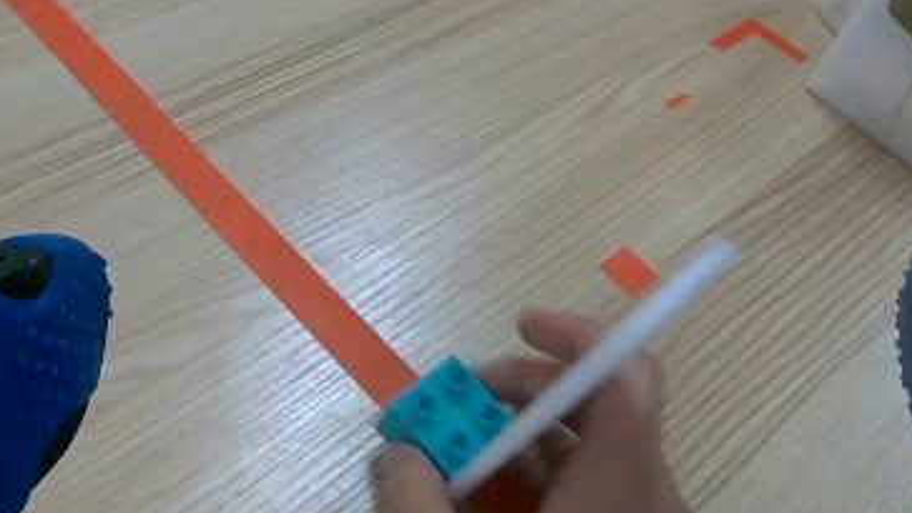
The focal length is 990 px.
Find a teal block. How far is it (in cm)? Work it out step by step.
Location: (440, 413)
Edge pixels: (413, 388), (478, 454)
Size in the image = sqrt((478 - 413)^2 + (454 - 388)^2) = 93 px
Actual size ≈ 3.0 cm
Depth = focal length * actual size / size in the image = 990 * 3.0 / 93 = 31.9 cm
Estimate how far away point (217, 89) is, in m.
0.443
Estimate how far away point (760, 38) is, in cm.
53.4
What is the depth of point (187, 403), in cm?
34.1
